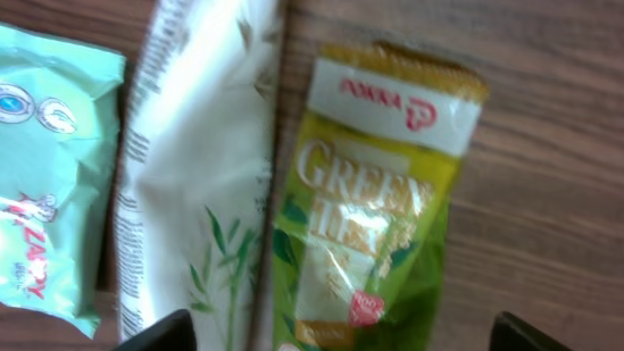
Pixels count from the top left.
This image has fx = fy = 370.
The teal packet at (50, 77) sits 14.3 cm from the gripper's fingertips.
